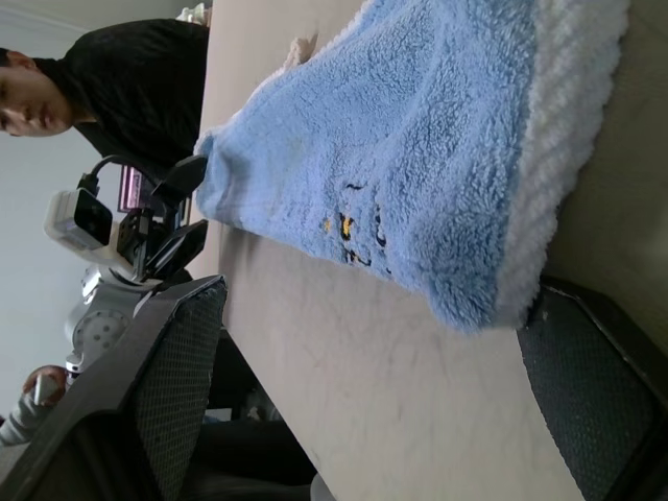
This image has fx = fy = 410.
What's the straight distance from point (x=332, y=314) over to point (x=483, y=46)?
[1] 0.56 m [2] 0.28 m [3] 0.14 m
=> 3
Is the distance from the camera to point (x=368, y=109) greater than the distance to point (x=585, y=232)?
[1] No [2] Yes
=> 2
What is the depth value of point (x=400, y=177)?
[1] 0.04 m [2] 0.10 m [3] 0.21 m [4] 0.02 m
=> 2
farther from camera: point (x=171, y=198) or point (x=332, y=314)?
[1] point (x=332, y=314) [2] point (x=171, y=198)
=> 2
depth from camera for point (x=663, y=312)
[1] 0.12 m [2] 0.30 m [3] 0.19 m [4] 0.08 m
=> 4
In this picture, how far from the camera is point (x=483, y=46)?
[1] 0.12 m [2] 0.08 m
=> 2
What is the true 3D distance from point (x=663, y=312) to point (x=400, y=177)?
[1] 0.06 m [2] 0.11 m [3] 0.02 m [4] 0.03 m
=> 1
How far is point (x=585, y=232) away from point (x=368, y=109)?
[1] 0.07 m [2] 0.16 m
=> 1
